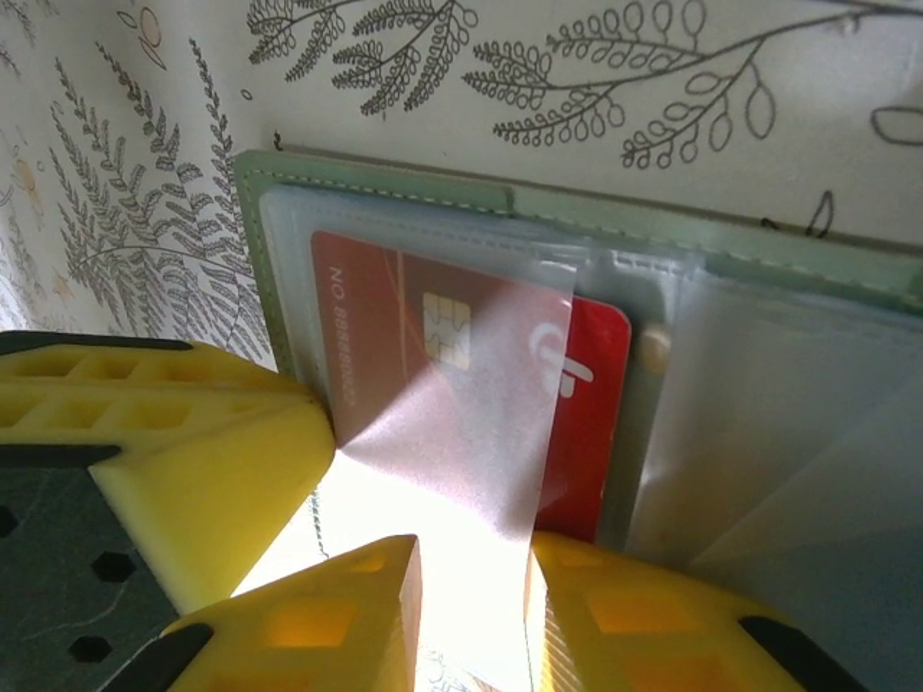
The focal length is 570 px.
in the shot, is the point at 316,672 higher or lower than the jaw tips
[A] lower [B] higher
A
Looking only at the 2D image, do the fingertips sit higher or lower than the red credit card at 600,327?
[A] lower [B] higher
A
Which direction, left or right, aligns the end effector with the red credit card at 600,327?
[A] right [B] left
A
